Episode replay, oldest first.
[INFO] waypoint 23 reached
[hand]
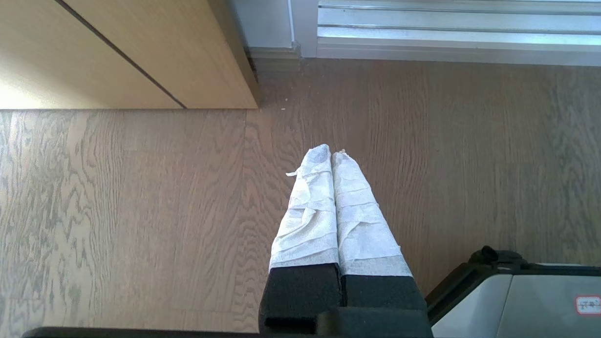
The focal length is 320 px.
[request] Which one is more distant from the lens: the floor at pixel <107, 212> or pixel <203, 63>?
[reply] floor at pixel <107, 212>
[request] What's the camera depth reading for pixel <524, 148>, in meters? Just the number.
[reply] 0.684
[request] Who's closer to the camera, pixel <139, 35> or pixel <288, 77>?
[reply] pixel <139, 35>
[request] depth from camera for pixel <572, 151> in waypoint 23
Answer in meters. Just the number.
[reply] 0.682
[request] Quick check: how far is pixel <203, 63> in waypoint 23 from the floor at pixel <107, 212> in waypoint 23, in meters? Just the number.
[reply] 0.402
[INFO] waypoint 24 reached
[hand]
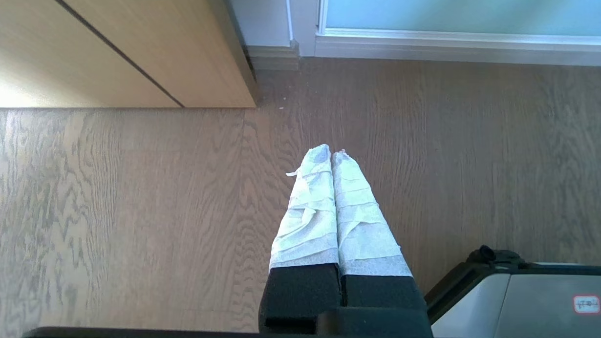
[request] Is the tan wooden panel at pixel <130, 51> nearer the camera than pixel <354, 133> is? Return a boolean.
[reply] true
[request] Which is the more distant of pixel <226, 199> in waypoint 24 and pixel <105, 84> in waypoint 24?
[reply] pixel <226, 199> in waypoint 24
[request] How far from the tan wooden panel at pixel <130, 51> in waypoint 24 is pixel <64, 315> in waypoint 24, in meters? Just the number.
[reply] 0.547
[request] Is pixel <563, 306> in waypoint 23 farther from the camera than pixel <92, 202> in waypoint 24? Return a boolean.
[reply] false
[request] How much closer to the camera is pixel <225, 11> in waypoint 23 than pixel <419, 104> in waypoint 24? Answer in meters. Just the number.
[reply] 0.293
